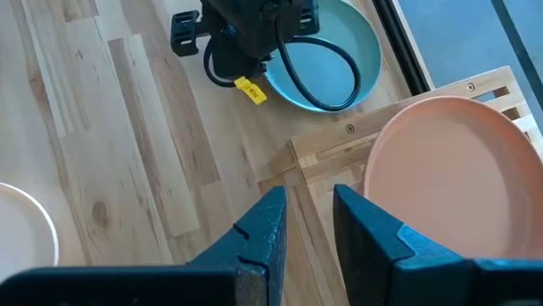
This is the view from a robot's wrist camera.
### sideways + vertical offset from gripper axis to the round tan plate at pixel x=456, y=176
15.6cm to the right, 8.0cm down.

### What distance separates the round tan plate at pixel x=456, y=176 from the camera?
30.4cm.

